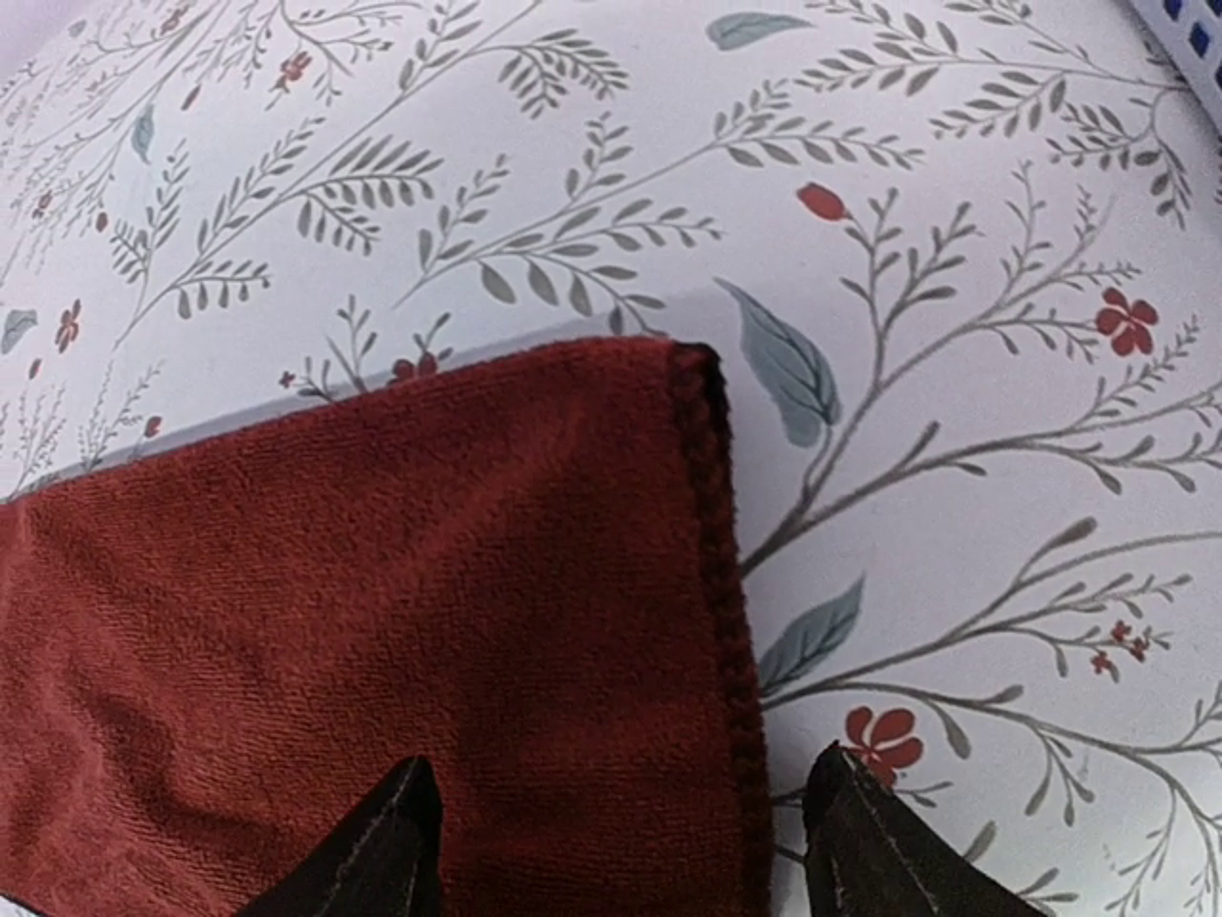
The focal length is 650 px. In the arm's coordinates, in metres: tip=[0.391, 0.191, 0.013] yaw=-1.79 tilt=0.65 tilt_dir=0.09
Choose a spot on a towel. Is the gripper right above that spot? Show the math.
Towel: at (468, 572)
Where the gripper would land: (622, 787)
Error right in the image ≈ -0.024 m
Error up in the image ≈ 0.035 m
Image right, in the arm's axes = (cos(yaw), sin(yaw)) = (cos(-1.79), sin(-1.79)) = (-0.217, -0.976)
Image up, in the arm's axes = (-sin(yaw), cos(yaw)) = (0.976, -0.217)
Move = error right · image right + error up · image up = -0.024 · (-0.217, -0.976) + 0.035 · (0.976, -0.217) = (0.039, 0.016) m
Target = tip + move = (0.391, 0.191) + (0.039, 0.016) = (0.430, 0.207) m
Distance to move = √(0.039² + 0.016²) = 0.042 m
Lined up (within 0.02 m)? 0.042 ≥ 0.02, so no
